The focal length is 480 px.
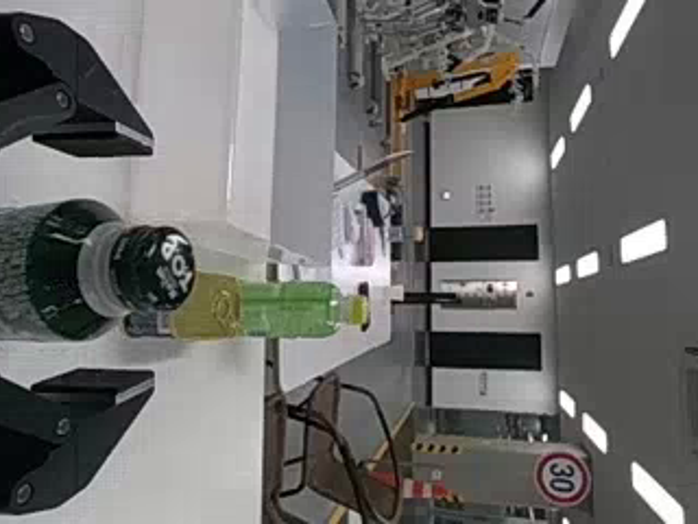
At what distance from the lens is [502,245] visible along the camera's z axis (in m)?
7.386

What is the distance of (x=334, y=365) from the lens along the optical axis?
121.7 centimetres

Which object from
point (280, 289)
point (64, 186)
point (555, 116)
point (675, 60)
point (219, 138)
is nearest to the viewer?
point (64, 186)

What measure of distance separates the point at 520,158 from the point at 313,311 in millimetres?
7555

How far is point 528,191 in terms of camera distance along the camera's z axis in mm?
7282

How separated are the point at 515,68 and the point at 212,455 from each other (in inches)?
234.93

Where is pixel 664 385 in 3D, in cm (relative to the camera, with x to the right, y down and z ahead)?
(259.4, 101.6, 383.6)

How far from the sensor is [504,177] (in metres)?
7.382

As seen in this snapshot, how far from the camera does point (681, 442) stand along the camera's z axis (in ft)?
11.630

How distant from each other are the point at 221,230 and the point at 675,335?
431.2 centimetres

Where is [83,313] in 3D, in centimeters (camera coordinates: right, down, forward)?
(-11.2, 2.2, 20.0)

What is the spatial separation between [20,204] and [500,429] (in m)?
8.031

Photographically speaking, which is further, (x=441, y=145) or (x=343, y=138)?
(x=441, y=145)

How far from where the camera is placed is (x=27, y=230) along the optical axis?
0.636 ft

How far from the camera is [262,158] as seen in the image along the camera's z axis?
0.599 metres

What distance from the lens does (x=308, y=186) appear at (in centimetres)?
60.9

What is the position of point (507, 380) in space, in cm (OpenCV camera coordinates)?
(248.3, 187.1, 740.2)

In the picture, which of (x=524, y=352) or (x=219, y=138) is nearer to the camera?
(x=219, y=138)

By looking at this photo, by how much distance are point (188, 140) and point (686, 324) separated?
13.712 feet

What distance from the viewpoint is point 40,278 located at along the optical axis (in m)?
0.190

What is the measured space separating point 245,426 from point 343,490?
58.24 inches

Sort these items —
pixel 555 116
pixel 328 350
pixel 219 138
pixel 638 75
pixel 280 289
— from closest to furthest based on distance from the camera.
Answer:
pixel 219 138 → pixel 280 289 → pixel 328 350 → pixel 638 75 → pixel 555 116

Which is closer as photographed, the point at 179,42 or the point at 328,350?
the point at 179,42
